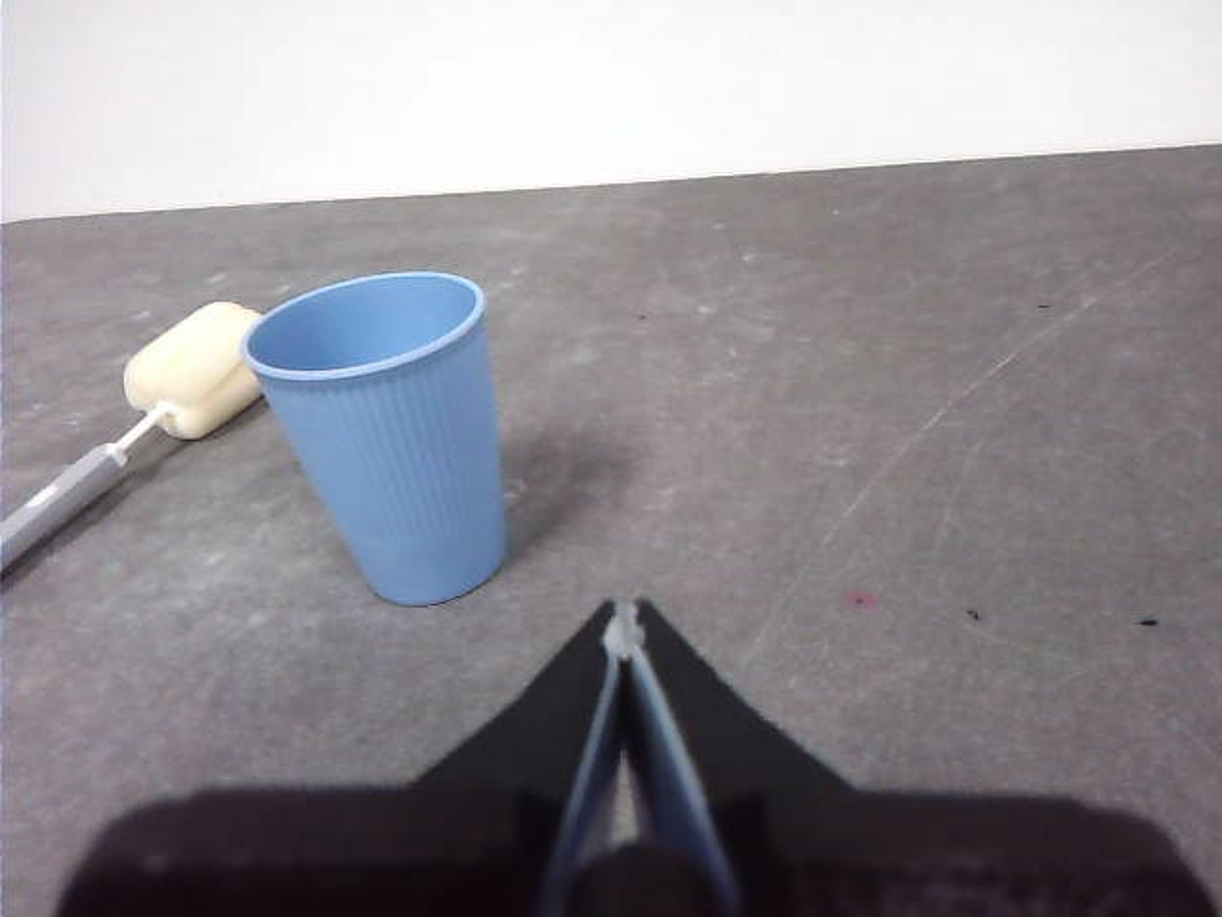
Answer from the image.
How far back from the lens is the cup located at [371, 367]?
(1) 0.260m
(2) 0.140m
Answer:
1
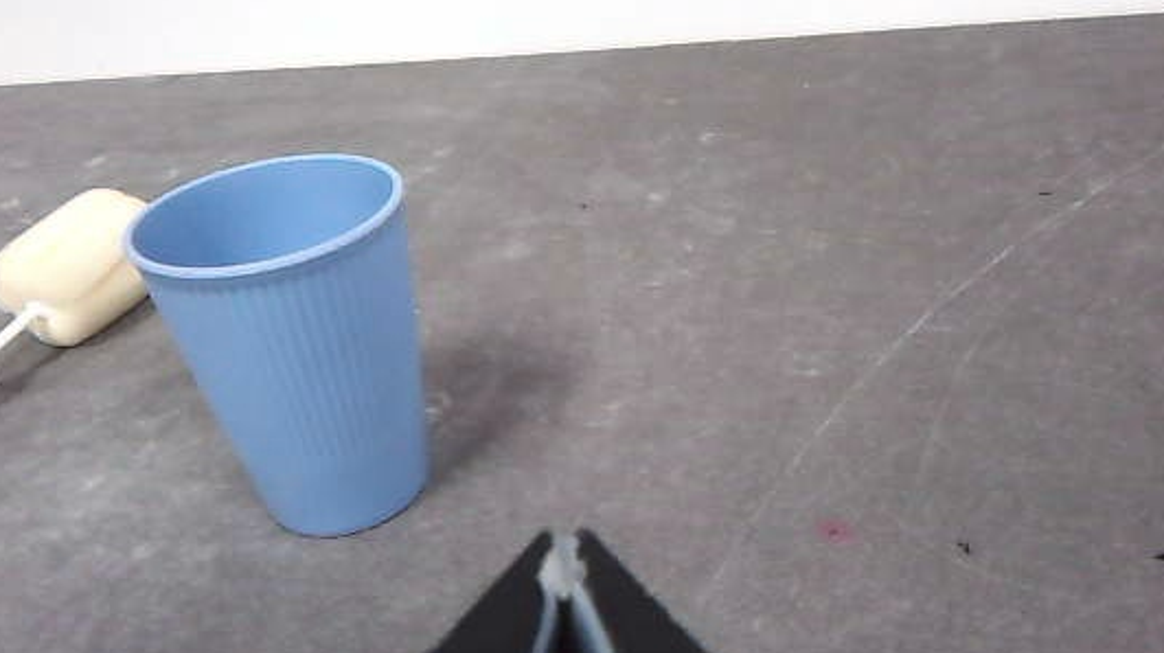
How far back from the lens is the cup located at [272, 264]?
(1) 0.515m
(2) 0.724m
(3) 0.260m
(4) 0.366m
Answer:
3
